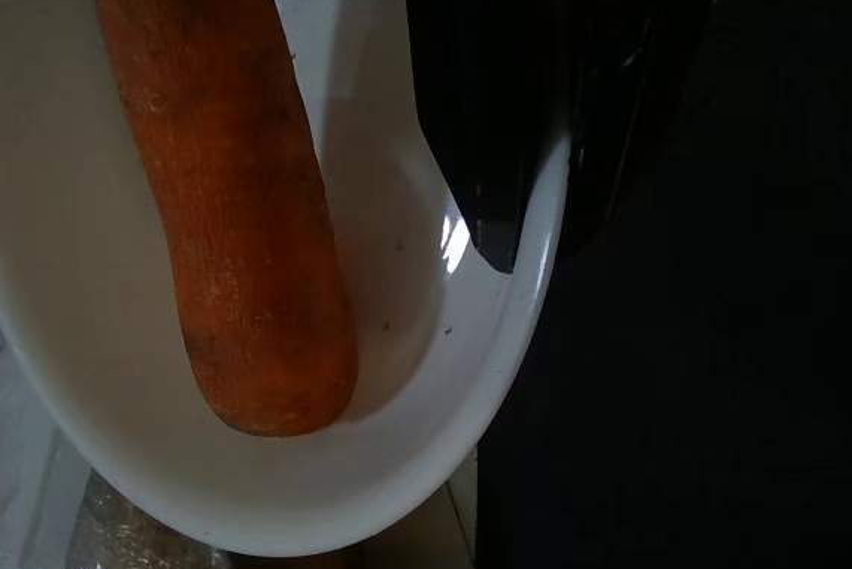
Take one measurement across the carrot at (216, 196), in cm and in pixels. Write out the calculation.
Real span ≈ 2.9 cm
Opposite edges: (160, 212), (320, 169)
Span in the image = √((320 - 160)² + (212 - 169)²) = 166 px
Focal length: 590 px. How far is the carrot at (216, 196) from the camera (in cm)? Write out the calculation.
Distance from the camera = focal length × real span / span in the image = 590 × 2.9 / 166 = 10.3 cm
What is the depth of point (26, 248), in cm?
12.8
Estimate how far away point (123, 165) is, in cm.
14.1
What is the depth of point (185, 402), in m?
0.130
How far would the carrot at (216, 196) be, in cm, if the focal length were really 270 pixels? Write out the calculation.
Distance from the camera = focal length × real span / span in the image = 270 × 2.9 / 166 = 4.7 cm
